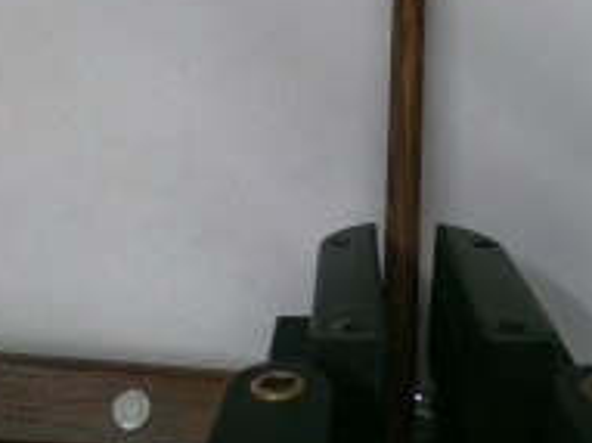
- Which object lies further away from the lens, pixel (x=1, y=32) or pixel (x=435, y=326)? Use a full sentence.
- Checking pixel (x=1, y=32) against pixel (x=435, y=326), the farther from the camera turns out to be pixel (x=1, y=32).
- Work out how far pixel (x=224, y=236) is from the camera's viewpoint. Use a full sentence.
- From the lens, pixel (x=224, y=236) is about 119 mm away.
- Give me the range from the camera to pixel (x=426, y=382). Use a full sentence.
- The distance from the camera to pixel (x=426, y=382) comes out to 91 mm.
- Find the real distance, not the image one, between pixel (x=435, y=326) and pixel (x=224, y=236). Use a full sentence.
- As the crow flies, pixel (x=435, y=326) to pixel (x=224, y=236) is 44 mm.
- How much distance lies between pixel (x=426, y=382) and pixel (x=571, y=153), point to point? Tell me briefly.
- Straight-line distance, pixel (x=426, y=382) to pixel (x=571, y=153): 53 mm.
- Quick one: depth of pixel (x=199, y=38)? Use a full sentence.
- In camera coordinates, pixel (x=199, y=38) has a depth of 132 mm.
